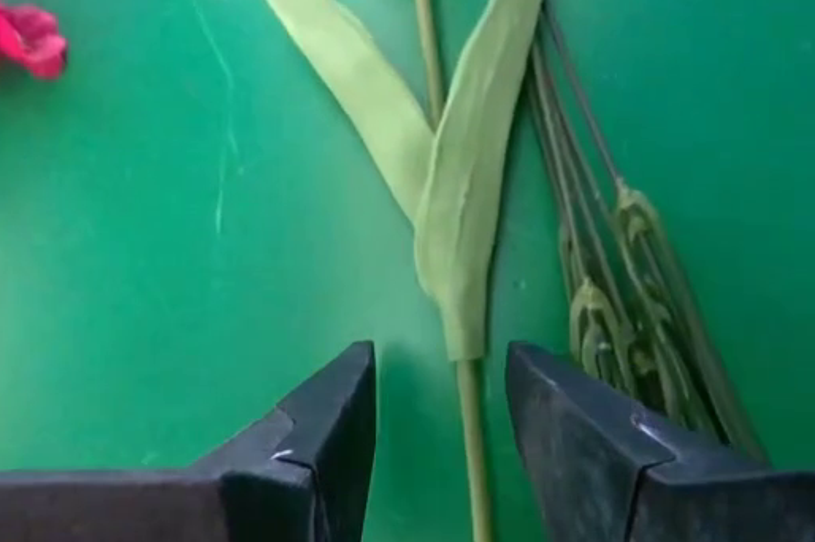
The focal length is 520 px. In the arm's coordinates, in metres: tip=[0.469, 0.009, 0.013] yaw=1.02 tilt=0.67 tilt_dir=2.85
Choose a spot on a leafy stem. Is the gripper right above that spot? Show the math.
Leafy stem: at (466, 225)
Spot straight below the gripper: (444, 370)
Gap right in the picture ≈ 0.008 m
Gap up in the picture ≈ 0.029 m
Picture right, in the arm's axes = (cos(yaw), sin(yaw)) = (cos(1.02), sin(1.02)) = (0.523, 0.852)
Picture up, in the arm's axes = (-sin(yaw), cos(yaw)) = (-0.852, 0.523)
Move = gap right * picture right + gap up * picture up = 0.008 * (0.523, 0.852) + 0.029 * (-0.852, 0.523) = (-0.021, 0.022) m
Goal = tip + move = (0.469, 0.009) + (-0.021, 0.022) = (0.448, 0.031) m
Length of the move = sqrt((-0.021)^2 + 0.022^2) = 0.030 m
Lined up (within 0.02 m)? 0.030 >= 0.02, so no
